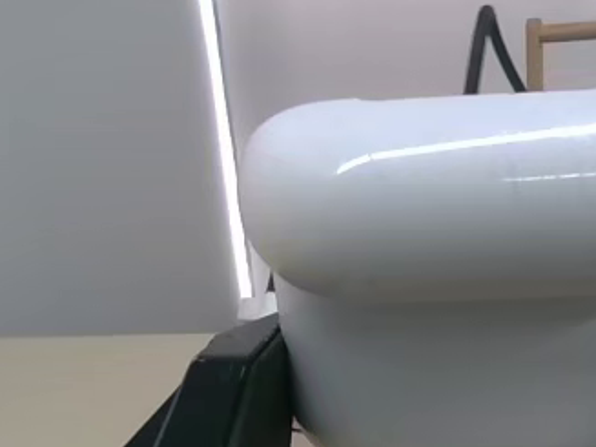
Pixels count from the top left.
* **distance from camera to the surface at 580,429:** 0.083 m
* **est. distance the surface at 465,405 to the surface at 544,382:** 0.010 m
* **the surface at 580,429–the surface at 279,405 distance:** 0.038 m
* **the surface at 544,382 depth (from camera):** 0.082 m
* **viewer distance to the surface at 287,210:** 0.076 m
